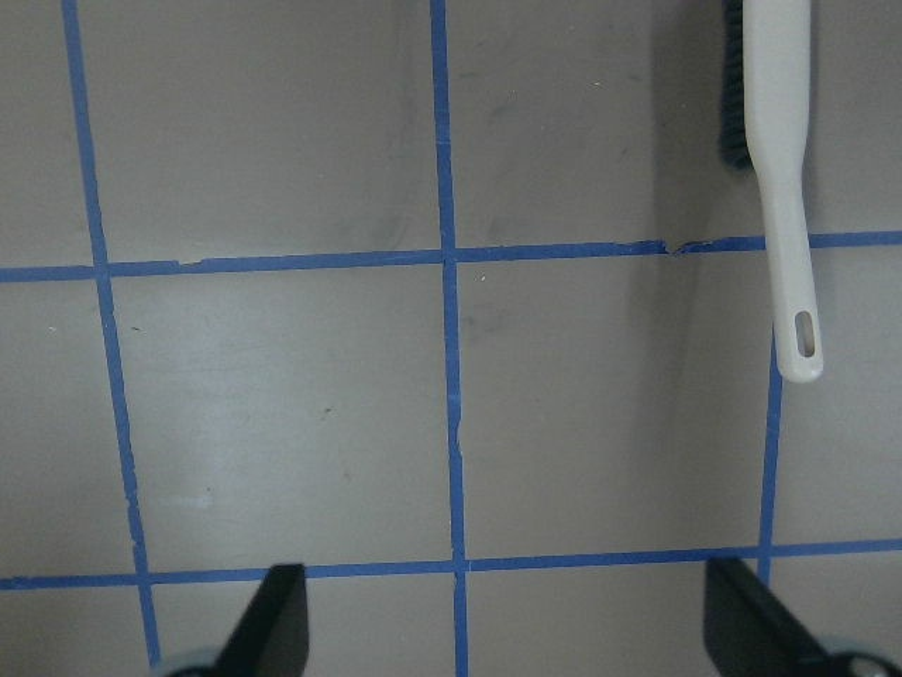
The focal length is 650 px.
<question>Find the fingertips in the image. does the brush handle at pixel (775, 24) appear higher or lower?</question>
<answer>Higher.</answer>
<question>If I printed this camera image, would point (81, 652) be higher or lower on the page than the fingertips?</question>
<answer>Lower.</answer>
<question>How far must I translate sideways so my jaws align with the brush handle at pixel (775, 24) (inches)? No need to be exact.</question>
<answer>Right: 7 in.</answer>
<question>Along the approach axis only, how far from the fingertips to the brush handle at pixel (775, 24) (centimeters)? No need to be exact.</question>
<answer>~25 cm.</answer>
